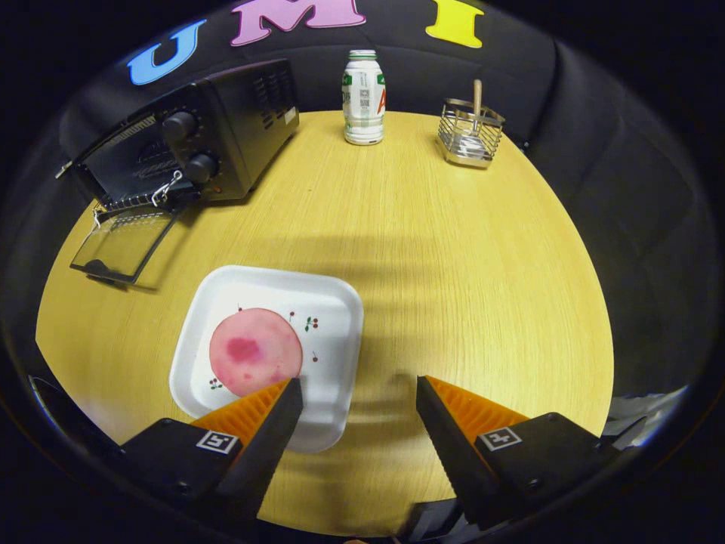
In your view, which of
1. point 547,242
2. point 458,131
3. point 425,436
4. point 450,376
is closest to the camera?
point 425,436

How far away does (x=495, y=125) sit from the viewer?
0.845 feet

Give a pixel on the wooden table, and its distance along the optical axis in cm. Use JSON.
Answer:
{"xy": [447, 287], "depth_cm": 21.1}

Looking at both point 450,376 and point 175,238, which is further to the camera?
point 175,238

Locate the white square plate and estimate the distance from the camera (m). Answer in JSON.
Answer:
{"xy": [325, 301], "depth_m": 0.205}

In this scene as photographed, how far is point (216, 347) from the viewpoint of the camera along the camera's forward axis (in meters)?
0.18

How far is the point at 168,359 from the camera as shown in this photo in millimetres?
167

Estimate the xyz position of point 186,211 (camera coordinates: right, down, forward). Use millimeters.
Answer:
(-260, -107, 289)

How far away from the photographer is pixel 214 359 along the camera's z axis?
171 millimetres

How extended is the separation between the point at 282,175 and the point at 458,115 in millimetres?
265

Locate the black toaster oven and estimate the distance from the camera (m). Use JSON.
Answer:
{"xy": [227, 128], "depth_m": 0.181}

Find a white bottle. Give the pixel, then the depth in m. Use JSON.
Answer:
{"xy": [362, 97], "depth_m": 0.269}

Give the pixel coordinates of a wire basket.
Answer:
(470,133)

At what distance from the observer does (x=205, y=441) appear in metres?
0.06

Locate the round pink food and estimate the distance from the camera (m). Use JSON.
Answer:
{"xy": [256, 352], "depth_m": 0.176}

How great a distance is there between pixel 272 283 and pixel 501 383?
22.0 cm

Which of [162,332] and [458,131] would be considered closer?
[162,332]

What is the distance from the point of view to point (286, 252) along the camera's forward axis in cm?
23.6

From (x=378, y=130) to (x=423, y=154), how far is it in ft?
0.28

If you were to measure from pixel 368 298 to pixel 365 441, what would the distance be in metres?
0.13

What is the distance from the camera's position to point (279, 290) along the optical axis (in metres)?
0.21

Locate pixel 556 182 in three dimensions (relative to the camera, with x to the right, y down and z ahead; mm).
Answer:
(655, -359, 592)

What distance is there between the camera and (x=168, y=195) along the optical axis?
237mm
